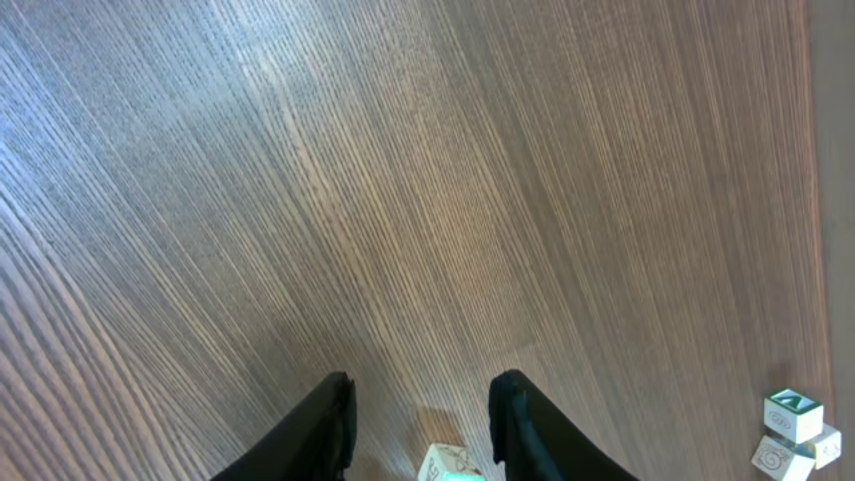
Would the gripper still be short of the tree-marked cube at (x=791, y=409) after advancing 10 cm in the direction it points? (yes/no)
yes
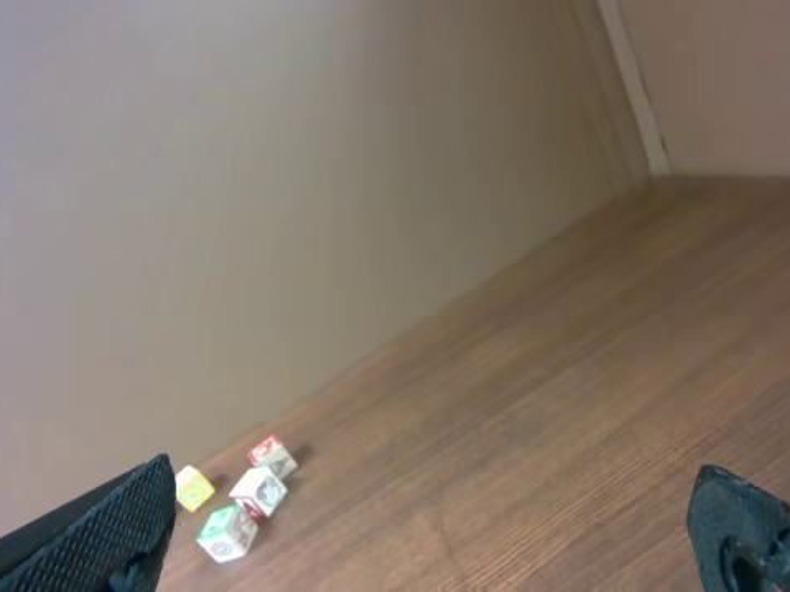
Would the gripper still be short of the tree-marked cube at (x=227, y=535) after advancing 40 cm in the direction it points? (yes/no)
no
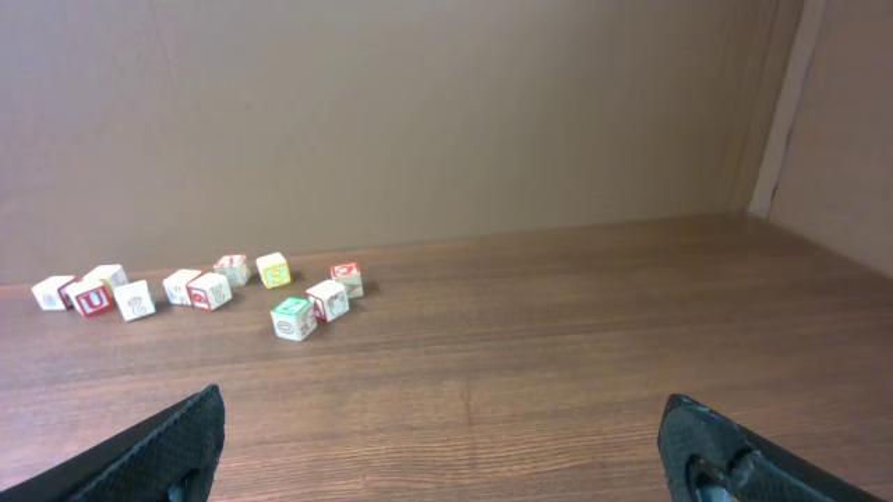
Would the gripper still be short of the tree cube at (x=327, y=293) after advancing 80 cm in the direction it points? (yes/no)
no
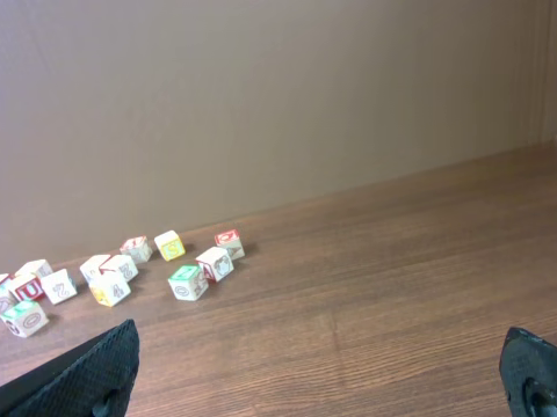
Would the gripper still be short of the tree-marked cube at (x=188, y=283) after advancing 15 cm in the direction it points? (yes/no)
yes
